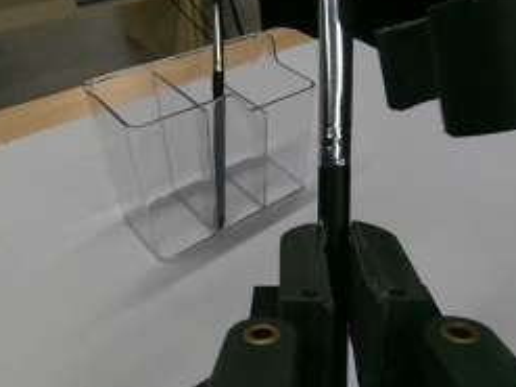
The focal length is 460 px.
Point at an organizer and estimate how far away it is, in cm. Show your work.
Position in the image: (153, 105)
Edges: (189, 53), (240, 219)
Span in pixels = sqrt((240 - 189)**2 + (219 - 53)**2) = 174 px
Real span ~ 11.2 cm
Distance = focal length * real span / span in pixels = 460 * 11.2 / 174 = 29.6 cm
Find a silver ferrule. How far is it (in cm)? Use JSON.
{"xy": [329, 109], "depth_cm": 8.7}
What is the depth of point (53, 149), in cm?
37.3
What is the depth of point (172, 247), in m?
0.291
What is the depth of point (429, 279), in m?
0.292
